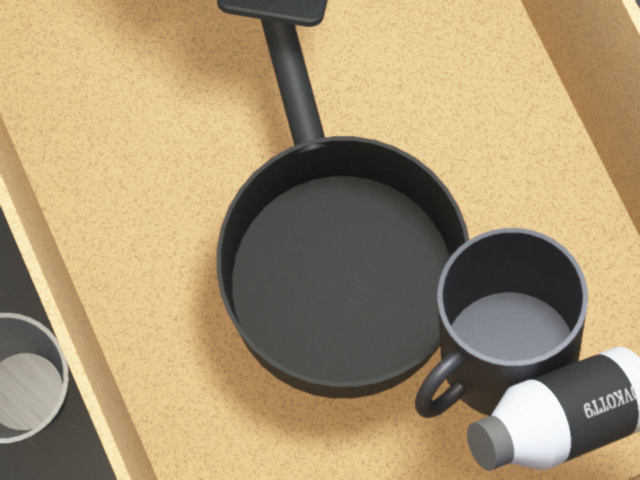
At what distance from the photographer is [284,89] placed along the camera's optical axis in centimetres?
113.5

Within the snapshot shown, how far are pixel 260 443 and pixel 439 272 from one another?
17.7 centimetres

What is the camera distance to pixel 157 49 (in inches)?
49.00

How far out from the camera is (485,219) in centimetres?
121.7

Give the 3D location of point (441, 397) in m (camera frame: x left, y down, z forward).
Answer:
(-0.076, 0.099, 1.053)

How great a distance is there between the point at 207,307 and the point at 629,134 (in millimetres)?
322

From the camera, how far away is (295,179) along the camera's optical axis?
1201 millimetres

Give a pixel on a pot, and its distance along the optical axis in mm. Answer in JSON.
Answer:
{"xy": [335, 251], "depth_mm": 1209}

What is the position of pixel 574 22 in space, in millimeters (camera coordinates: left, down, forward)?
(-173, -148, 1141)

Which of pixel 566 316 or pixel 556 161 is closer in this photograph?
pixel 566 316

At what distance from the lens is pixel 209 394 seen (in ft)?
3.912

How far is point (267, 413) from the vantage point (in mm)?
1189

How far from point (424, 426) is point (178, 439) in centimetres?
17.4

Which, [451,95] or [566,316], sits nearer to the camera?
[566,316]

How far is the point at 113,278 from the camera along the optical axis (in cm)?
121.0

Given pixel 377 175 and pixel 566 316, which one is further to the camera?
pixel 377 175

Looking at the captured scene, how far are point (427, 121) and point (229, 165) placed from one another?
14.9 cm

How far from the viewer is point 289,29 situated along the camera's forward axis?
3.723ft
